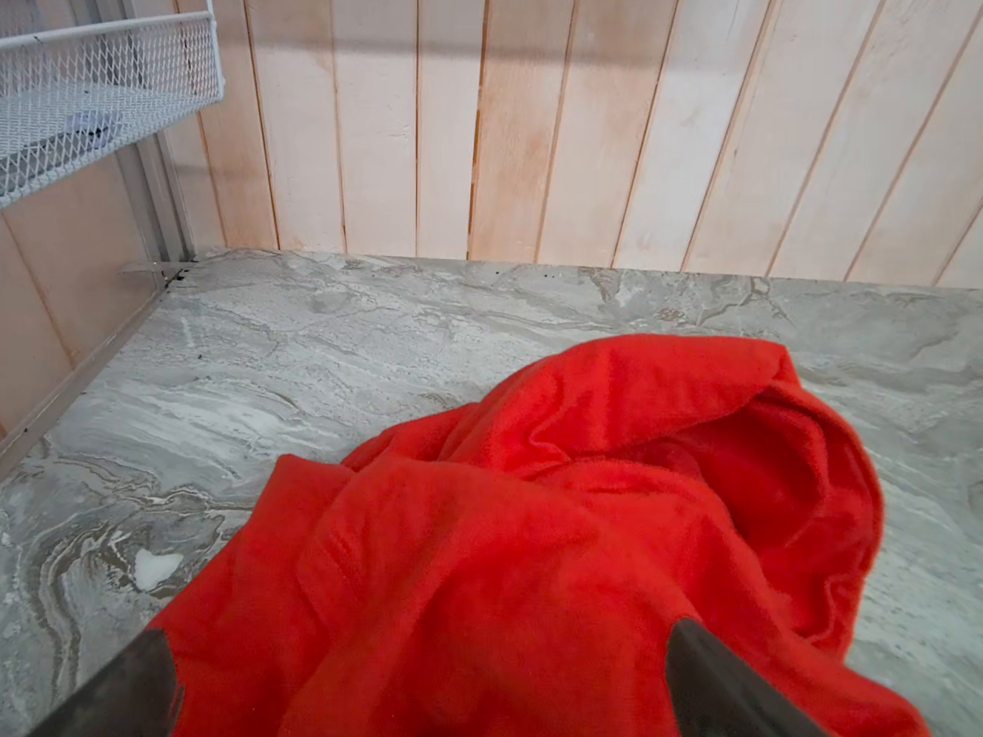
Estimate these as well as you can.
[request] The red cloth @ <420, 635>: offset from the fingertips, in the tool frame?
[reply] right 1 millimetre / down 29 millimetres / forward 25 millimetres
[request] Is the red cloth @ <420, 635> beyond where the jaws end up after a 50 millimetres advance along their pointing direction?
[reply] no
